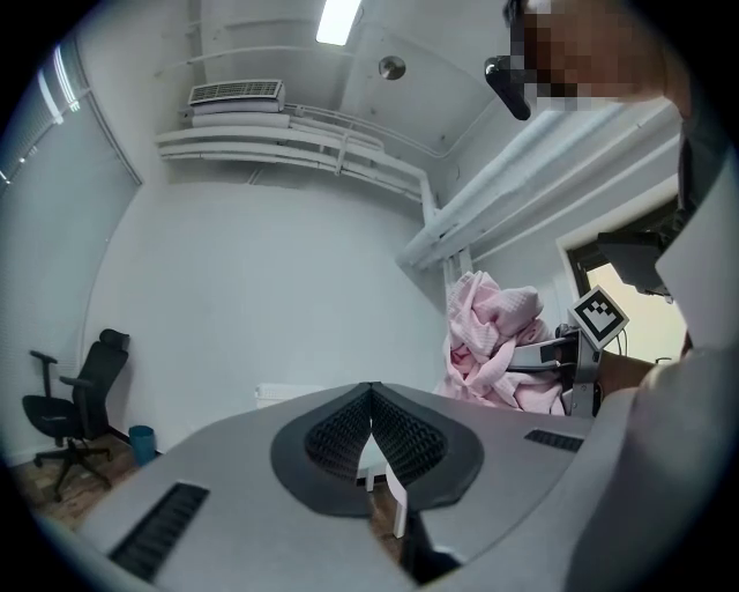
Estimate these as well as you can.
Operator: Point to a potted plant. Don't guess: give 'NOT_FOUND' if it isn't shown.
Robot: NOT_FOUND
Operator: From the camera, how far is the point at column 388, row 224?
Robot: Approximately 5.7 feet.
Operator: What's the z-distance of the point at column 304, row 326 from the camera?
Robot: Roughly 4.0 feet.
Operator: The pink garment — depth? Don't guess: give 'NOT_FOUND' if it isn't shown.
Robot: Its depth is about 0.6 feet.
